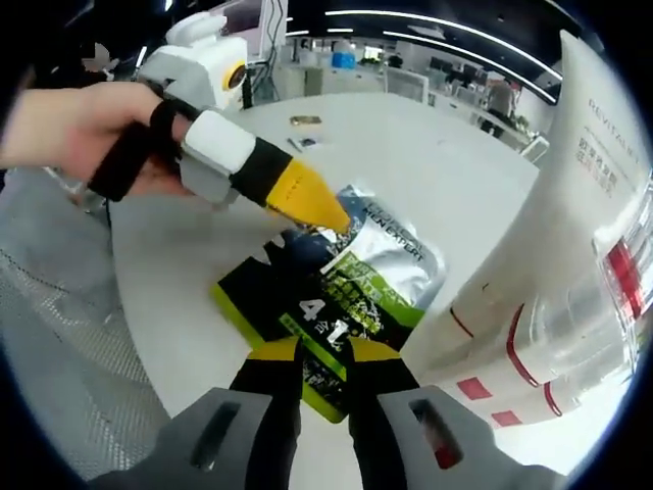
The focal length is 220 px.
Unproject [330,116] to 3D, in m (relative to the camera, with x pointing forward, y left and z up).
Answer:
(0.421, -0.016, 0.288)

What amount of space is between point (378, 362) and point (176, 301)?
14.4 cm

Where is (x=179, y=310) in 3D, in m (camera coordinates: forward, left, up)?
(0.128, 0.105, -0.047)

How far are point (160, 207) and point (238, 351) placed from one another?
0.197 m

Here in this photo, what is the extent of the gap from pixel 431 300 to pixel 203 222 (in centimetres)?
21.2

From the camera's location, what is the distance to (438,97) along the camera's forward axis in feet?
5.257

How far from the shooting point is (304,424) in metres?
0.091

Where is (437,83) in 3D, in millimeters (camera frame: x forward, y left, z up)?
(2953, -2281, 3255)

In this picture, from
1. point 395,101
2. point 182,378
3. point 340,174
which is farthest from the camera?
point 395,101

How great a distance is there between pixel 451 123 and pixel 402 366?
2.740ft

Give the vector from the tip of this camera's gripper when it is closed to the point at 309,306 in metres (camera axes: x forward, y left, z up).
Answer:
(0.011, 0.020, 0.015)

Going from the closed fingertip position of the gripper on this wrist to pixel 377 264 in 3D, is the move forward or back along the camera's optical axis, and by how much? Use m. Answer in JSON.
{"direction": "forward", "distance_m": 0.036}

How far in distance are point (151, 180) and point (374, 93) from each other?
980mm

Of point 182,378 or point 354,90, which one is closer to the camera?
point 182,378

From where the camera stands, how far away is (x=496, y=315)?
7.1 cm

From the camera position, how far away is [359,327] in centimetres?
13.1

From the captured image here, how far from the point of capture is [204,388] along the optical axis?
97 mm

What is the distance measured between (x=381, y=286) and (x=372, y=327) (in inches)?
1.28

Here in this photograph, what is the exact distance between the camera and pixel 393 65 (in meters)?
3.206

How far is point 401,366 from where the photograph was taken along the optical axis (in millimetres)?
79

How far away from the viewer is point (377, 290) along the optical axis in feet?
0.488

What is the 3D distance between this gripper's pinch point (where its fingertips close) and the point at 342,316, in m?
0.012

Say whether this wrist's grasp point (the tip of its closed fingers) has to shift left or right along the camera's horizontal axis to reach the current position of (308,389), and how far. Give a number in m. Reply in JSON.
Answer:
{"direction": "left", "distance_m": 0.019}

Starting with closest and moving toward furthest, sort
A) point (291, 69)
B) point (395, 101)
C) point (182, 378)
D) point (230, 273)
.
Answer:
1. point (182, 378)
2. point (230, 273)
3. point (395, 101)
4. point (291, 69)

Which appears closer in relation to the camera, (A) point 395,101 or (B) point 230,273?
(B) point 230,273

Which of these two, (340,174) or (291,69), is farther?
(291,69)

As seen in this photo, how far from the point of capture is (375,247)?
0.176 metres
